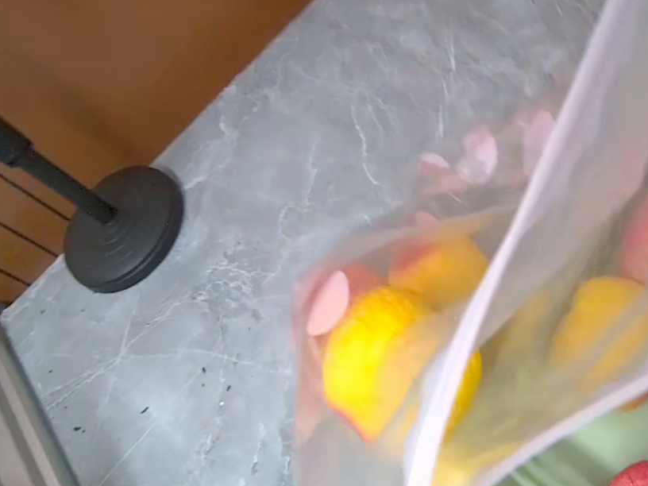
Operator: How distant is the surface at column 476, row 101 from the surface at column 522, row 41? A rough figure will do.
Robot: 6 cm
Operator: So how far away from us is the surface at column 525, row 13 in this picture? A rough figure will do.
Robot: 44 cm
Operator: how far the surface at column 525, row 13 from the surface at column 167, row 171
A rough figure will do.
Robot: 34 cm
Operator: How far off is the surface at column 522, row 41 from whoever took this picture? A rough figure will do.
Robot: 43 cm
Operator: How far is the surface at column 223, row 94 to the surface at column 1, row 45? A rough figure will do.
Robot: 17 cm
Operator: Give the depth of the surface at column 1, row 45 relative to the camera. A rough figure will do.
Robot: 46 cm
Operator: Looking at this photo, what's the depth of the surface at column 476, row 101? A rough figure will do.
Robot: 42 cm
